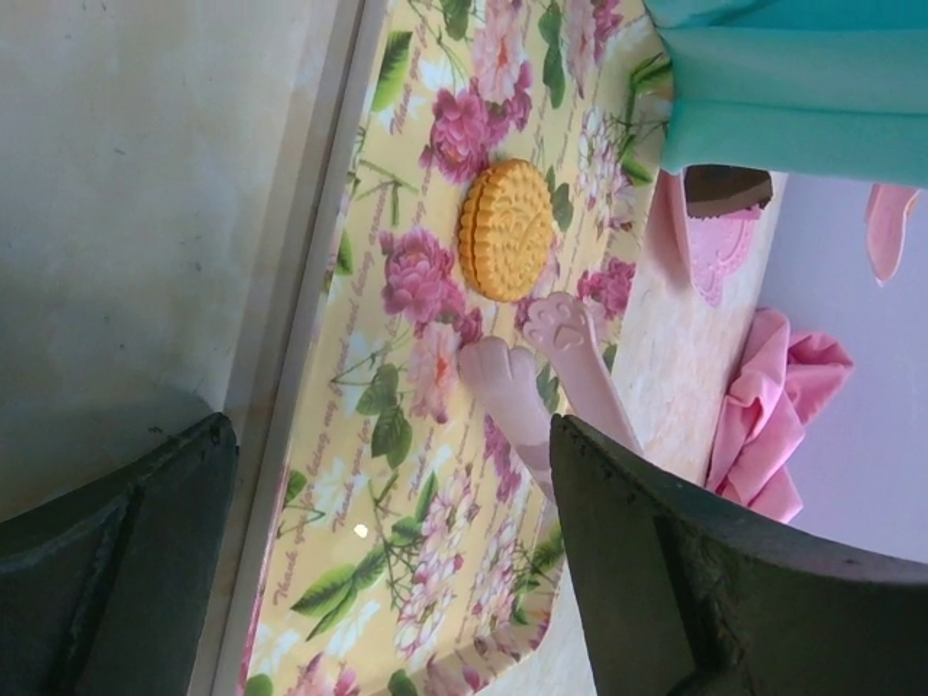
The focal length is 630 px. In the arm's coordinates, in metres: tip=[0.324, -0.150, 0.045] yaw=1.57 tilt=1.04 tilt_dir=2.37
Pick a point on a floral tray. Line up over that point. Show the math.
Floral tray: at (416, 558)
Where the gripper would land: (303, 405)
Error right in the image ≈ 0.056 m
Error up in the image ≈ -0.071 m
Image right, in the arm's axes = (cos(yaw), sin(yaw)) = (cos(1.57), sin(1.57)) = (0.001, 1.000)
Image up, in the arm's axes = (-sin(yaw), cos(yaw)) = (-1.000, 0.001)
Move = error right · image right + error up · image up = 0.056 · (0.001, 1.000) + (-0.071) · (-1.000, 0.001) = (0.071, 0.056) m
Target = tip + move = (0.324, -0.150) + (0.071, 0.056) = (0.395, -0.094) m
Distance to move = √(0.071² + 0.056²) = 0.090 m
Already lined up (within 0.02 m)? 0.090 ≥ 0.02, so no
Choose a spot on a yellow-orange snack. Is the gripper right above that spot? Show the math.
Yellow-orange snack: at (505, 235)
Where the gripper would land: (303, 405)
Error right in the image ≈ 0.076 m
Error up in the image ≈ 0.044 m
Image right, in the arm's axes = (cos(yaw), sin(yaw)) = (cos(1.57), sin(1.57)) = (0.001, 1.000)
Image up, in the arm's axes = (-sin(yaw), cos(yaw)) = (-1.000, 0.001)
Move = error right · image right + error up · image up = 0.076 · (0.001, 1.000) + 0.044 · (-1.000, 0.001) = (-0.044, 0.076) m
Target = tip + move = (0.324, -0.150) + (-0.044, 0.076) = (0.280, -0.074) m
Distance to move = √((-0.044)² + 0.076²) = 0.088 m
Lined up (within 0.02 m)? 0.088 ≥ 0.02, so no
